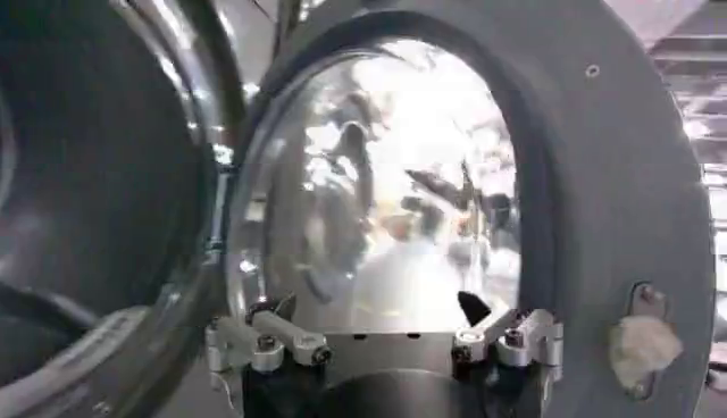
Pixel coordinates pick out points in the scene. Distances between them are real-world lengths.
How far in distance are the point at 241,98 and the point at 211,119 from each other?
5.7 cm

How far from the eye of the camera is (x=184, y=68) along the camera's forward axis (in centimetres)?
48.4

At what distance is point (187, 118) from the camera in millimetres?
513

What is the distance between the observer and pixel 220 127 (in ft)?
1.769

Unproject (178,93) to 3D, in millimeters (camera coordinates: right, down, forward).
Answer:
(-245, -159, 492)

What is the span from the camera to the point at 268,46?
62.2 cm

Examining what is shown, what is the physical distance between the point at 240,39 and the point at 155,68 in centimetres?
13.8

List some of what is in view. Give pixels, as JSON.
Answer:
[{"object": "dryer door", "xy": [591, 203]}]

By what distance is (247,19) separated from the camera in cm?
56.0

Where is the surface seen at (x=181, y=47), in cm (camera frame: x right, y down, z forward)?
(-23.2, -21.1, 47.2)

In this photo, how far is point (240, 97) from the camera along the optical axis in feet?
1.815

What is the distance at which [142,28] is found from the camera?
1.410 feet

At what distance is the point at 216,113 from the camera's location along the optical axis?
0.531m
